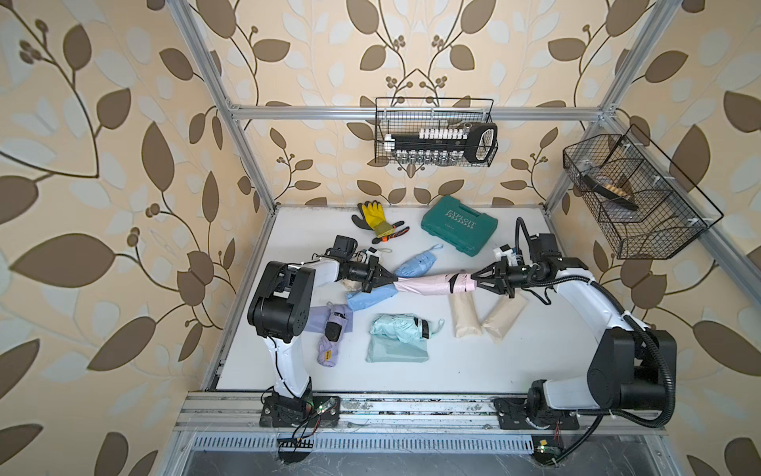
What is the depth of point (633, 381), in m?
0.43
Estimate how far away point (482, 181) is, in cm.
117.8
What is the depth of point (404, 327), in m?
0.85
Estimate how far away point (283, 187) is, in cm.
120.0
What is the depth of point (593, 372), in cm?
47.4
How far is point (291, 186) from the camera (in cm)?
119.4
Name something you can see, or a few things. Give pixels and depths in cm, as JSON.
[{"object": "black socket set holder", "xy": [475, 142], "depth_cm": 85.3}, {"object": "green plastic tool case", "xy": [446, 219], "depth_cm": 112.5}, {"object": "yellow black work glove", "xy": [371, 217], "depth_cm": 115.9}, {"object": "orange black pliers", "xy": [376, 240], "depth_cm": 110.6}, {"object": "tool in right basket", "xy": [608, 191], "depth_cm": 75.2}]
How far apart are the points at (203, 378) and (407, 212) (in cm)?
88.4
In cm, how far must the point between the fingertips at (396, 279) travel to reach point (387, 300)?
10.3
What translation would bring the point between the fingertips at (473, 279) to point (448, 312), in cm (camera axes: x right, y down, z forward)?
-4.9, 12.3, 11.2
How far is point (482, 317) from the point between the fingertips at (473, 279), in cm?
17.8
